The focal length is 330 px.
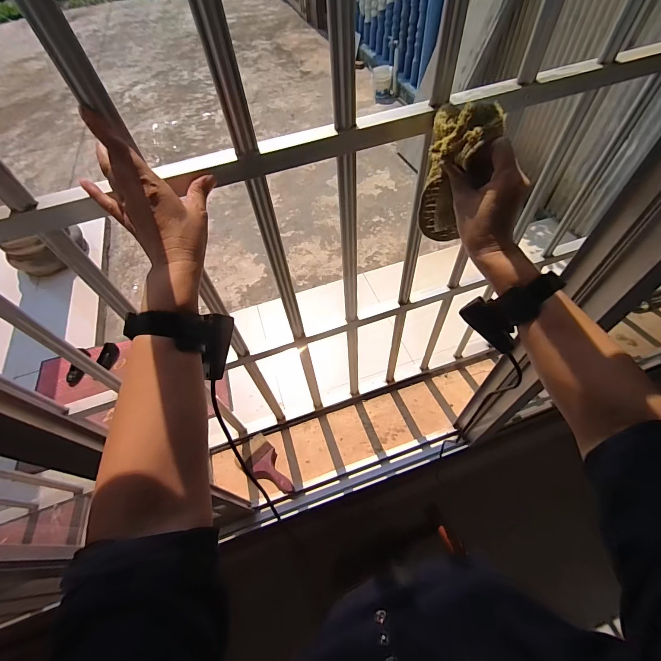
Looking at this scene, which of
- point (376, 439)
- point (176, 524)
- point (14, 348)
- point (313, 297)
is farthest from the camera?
point (313, 297)

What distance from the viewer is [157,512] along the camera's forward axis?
0.747ft

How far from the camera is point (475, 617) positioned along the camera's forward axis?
1.042 ft

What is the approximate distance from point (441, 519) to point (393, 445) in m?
0.342

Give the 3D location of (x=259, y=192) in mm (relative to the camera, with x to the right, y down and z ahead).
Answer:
(-86, -166, 401)

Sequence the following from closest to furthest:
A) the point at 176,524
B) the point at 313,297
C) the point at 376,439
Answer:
the point at 176,524 → the point at 376,439 → the point at 313,297

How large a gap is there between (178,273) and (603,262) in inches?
17.75

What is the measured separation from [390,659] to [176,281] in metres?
0.341

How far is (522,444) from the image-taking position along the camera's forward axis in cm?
107.6

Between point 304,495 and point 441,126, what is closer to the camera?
point 441,126

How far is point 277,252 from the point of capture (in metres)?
0.481

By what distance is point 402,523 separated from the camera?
3.482 feet

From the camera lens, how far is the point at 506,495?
3.576 feet

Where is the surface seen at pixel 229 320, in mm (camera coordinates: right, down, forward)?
(-109, -10, 359)

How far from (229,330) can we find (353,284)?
29.1cm

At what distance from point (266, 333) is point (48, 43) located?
2.262 metres

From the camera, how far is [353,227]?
49.2 centimetres

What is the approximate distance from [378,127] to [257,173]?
15.1cm

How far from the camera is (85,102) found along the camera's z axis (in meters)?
0.283

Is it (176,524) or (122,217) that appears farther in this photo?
(122,217)

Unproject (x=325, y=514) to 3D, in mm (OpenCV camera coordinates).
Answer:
(-14, 580, 1053)

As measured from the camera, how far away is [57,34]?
0.250m
